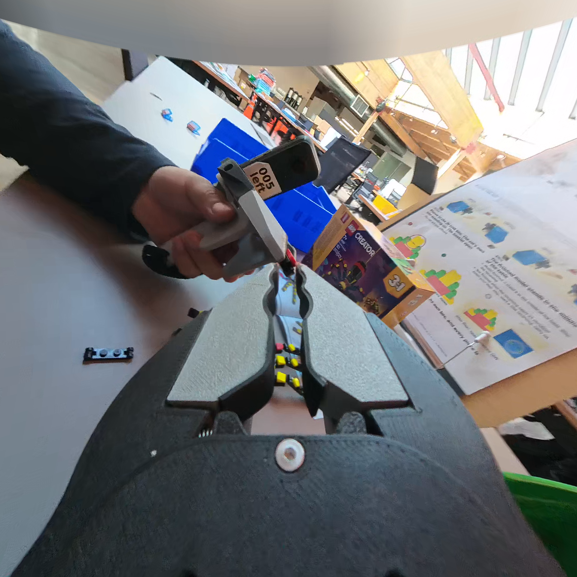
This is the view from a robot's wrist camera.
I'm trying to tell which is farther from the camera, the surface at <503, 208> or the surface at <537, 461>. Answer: surface at <537, 461>
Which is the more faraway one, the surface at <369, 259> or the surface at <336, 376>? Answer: surface at <369, 259>
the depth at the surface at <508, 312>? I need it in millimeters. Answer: 314
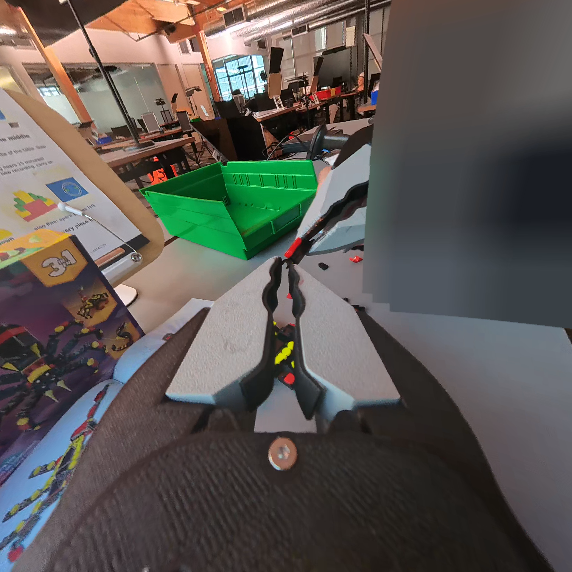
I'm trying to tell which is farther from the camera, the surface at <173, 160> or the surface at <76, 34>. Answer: surface at <76, 34>
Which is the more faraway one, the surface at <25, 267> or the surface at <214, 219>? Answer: surface at <214, 219>
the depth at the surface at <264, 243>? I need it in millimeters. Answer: 410
